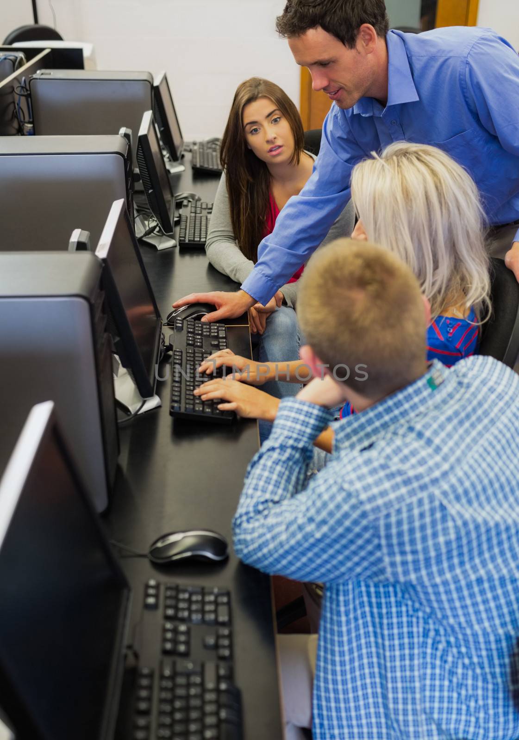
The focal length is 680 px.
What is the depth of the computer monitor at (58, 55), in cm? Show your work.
Edges: (12, 47), (94, 50)
Real size ≈ 36.7 cm
Size in pixels = √((94 - 12)² + (50 - 47)²) = 82 px
Depth = focal length × real size / size in pixels = 680 × 36.7 / 82 = 304.3 cm
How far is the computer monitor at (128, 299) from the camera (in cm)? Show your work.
Edges: (113, 203), (154, 395)
Real size ≈ 37.7 cm
Size in pixels = √((154 - 113)² + (395 - 203)²) = 196 px
Depth = focal length × real size / size in pixels = 680 × 37.7 / 196 = 130.8 cm
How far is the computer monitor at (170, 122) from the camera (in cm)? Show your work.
Edges: (157, 77), (179, 161)
Real size ≈ 37.8 cm
Size in pixels = √((179 - 157)² + (161 - 77)²) = 87 px
Depth = focal length × real size / size in pixels = 680 × 37.8 / 87 = 295.4 cm
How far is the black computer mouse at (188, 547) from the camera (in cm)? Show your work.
Edges: (149, 548), (228, 546)
Real size ≈ 11.4 cm
Size in pixels = √((228 - 149)² + (548 - 546)²) = 79 px
Depth = focal length × real size / size in pixels = 680 × 11.4 / 79 = 98.1 cm
